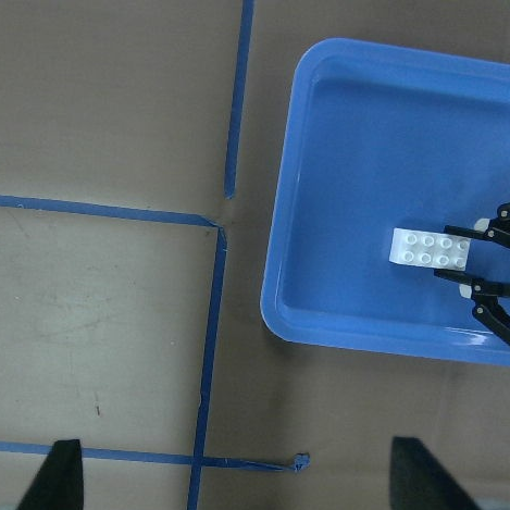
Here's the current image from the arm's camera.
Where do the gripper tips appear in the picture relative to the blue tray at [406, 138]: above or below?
below
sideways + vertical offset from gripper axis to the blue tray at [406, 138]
right: 0.176 meters / up: 0.137 meters
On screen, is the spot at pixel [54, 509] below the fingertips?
yes
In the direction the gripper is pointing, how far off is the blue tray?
0.326 meters
